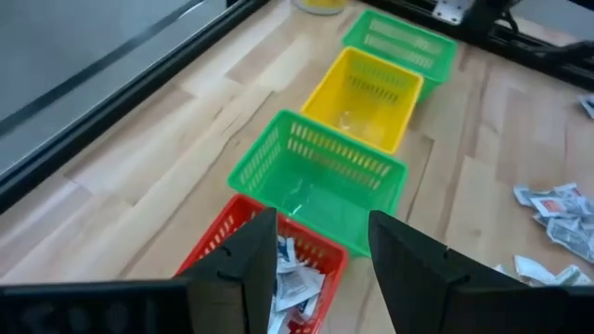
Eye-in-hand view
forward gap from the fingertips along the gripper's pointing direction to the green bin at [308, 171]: 0.239 m
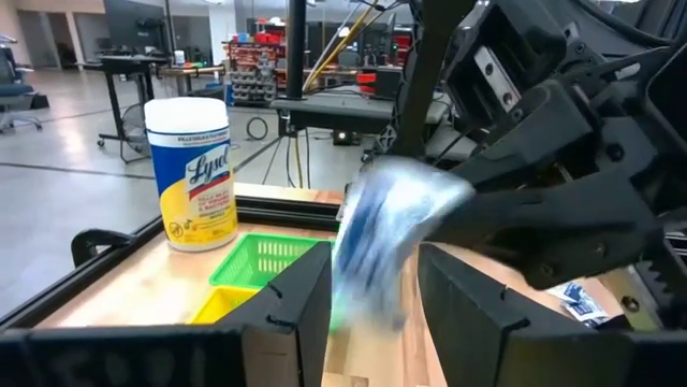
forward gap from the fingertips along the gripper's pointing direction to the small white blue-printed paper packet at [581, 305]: 0.257 m
